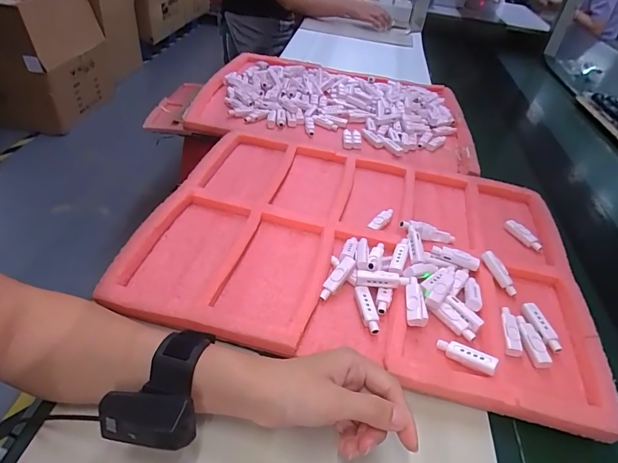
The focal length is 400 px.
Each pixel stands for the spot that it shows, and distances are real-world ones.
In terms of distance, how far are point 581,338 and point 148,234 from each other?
48.2 cm

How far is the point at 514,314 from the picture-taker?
43.1 cm

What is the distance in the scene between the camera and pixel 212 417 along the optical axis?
343 millimetres

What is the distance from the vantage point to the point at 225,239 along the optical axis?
0.493m

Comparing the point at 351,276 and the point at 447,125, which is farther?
the point at 447,125

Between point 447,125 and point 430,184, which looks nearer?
point 430,184

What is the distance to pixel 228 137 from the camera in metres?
0.651

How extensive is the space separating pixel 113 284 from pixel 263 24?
142.8 cm

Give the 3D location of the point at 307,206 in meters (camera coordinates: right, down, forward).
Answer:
(-0.002, -0.033, 0.546)

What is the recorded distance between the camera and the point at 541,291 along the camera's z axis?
1.549 feet

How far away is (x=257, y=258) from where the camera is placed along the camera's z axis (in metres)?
0.473

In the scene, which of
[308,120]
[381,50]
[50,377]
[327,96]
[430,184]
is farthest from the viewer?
[381,50]

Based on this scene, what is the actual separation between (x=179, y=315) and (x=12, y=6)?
6.504 ft

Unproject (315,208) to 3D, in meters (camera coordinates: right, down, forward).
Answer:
(0.008, -0.031, 0.543)

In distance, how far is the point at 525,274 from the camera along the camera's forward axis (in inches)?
19.21

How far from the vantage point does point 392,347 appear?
0.383 m

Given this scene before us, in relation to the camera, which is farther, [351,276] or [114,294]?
[351,276]

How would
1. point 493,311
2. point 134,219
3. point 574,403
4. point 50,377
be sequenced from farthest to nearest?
1. point 134,219
2. point 493,311
3. point 574,403
4. point 50,377

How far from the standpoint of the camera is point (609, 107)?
989 millimetres

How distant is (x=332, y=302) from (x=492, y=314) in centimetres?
17.4

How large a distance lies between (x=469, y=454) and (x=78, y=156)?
2065 millimetres

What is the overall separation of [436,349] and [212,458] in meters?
0.227

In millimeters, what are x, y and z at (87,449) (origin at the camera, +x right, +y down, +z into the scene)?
(-173, 171, 318)
